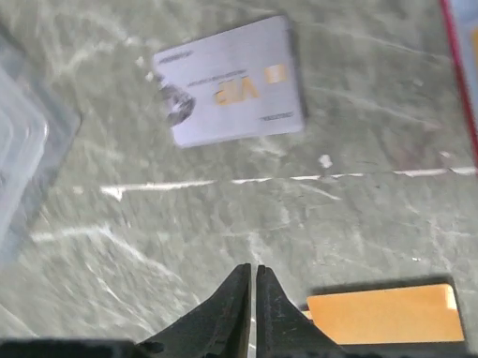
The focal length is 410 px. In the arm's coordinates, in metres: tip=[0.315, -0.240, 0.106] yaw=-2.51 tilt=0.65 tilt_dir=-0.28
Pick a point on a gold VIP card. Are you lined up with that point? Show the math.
Gold VIP card: at (226, 74)
Spot straight below the gripper: (333, 201)
Gap right in the image ≈ -0.063 m
Gap up in the image ≈ 0.067 m
Image right, in the arm's axes = (cos(yaw), sin(yaw)) = (cos(-2.51), sin(-2.51)) = (-0.807, -0.590)
Image up, in the arm's axes = (-sin(yaw), cos(yaw)) = (0.590, -0.807)
Move = gap right · image right + gap up · image up = -0.063 · (-0.807, -0.590) + 0.067 · (0.590, -0.807) = (0.090, -0.017) m
New position = tip + move = (0.315, -0.240) + (0.090, -0.017) = (0.405, -0.257) m
Distance to move = √(0.090² + (-0.017)²) = 0.092 m
Lined up (within 0.02 m)? 0.092 ≥ 0.02, so no
